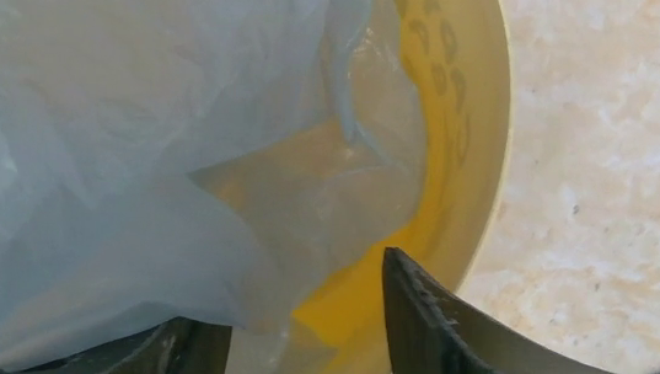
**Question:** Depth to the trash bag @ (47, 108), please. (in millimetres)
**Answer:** Roughly 129 millimetres.

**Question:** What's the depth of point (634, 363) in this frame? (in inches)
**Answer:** Around 14.7 inches.

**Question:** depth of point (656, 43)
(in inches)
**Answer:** Close to 15.9 inches.

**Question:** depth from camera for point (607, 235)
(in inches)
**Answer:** 15.2 inches.

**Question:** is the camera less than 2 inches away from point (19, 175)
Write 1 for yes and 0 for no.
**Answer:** 0

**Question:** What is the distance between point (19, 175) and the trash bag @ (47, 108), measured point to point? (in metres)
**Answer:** ~0.017 metres

